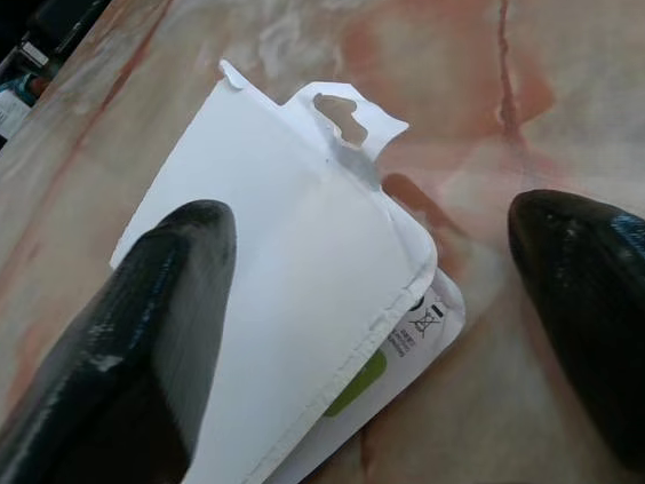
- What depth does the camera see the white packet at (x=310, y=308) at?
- 11.3 cm
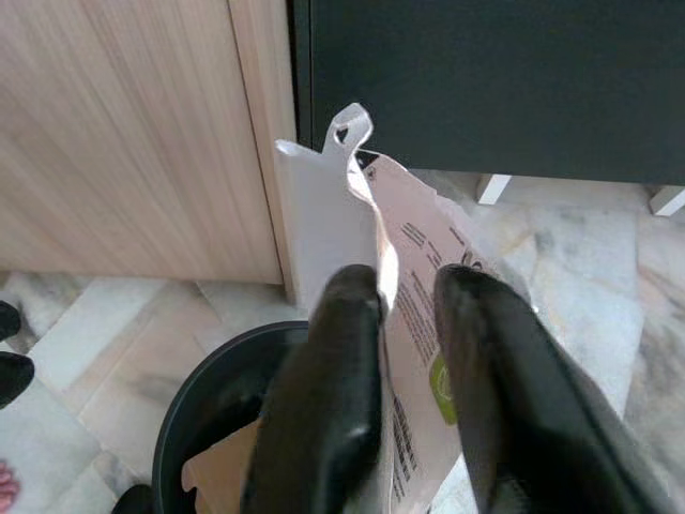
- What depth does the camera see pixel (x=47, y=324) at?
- 81.9 cm
